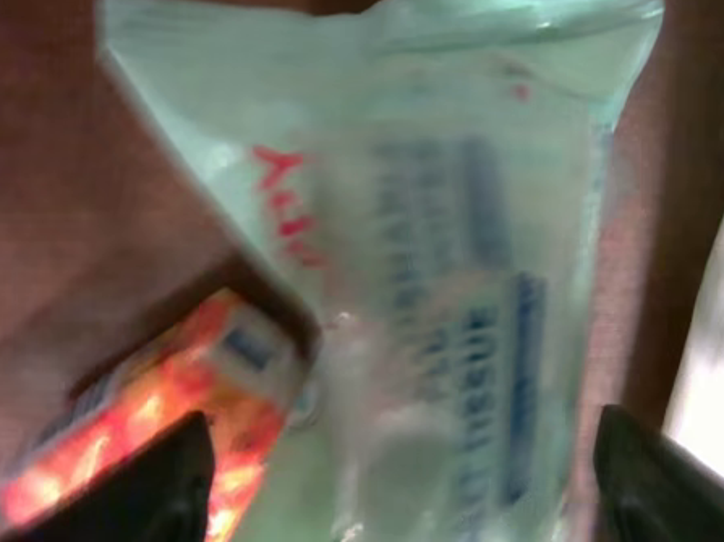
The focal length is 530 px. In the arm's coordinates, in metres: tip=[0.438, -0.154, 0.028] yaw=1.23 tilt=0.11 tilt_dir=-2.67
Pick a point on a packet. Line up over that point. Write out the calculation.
Packet: pixel (386, 135)
Spot straight below the gripper: (406, 418)
Gap right in the picture ≈ -0.005 m
Gap up in the picture ≈ 0.050 m
Picture right, in the arm's axes = (cos(yaw), sin(yaw)) = (cos(1.23), sin(1.23)) = (0.334, 0.942)
Picture up, in the arm's axes = (-sin(yaw), cos(yaw)) = (-0.942, 0.334)
Move = gap right · picture right + gap up · picture up = -0.005 · (0.334, 0.942) + 0.050 · (-0.942, 0.334) = (-0.049, 0.012) m
New position = tip + move = (0.438, -0.154) + (-0.049, 0.012) = (0.389, -0.142) m
Distance to move = √((-0.049)² + 0.012²) = 0.050 m
Lined up already (within 0.02 m)? 0.050 ≥ 0.02, so no
